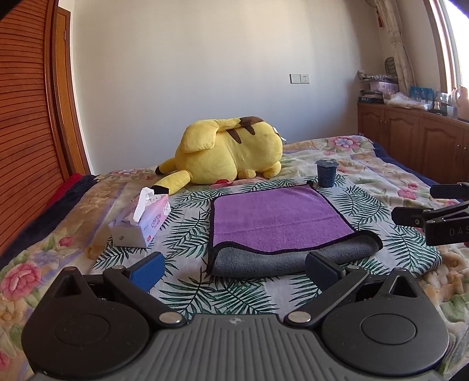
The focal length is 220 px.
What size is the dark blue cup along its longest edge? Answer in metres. 0.077 m
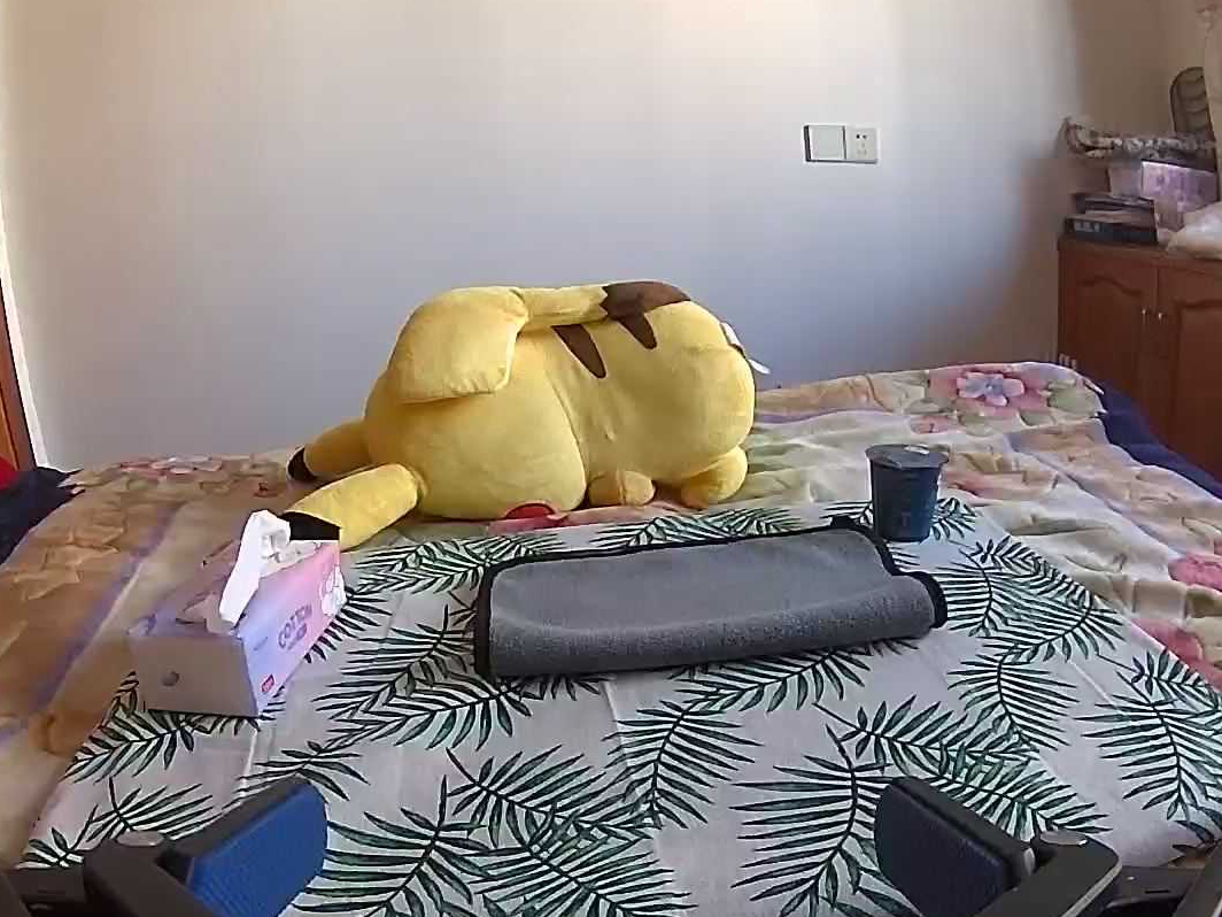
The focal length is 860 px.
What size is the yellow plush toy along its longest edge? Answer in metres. 0.358 m
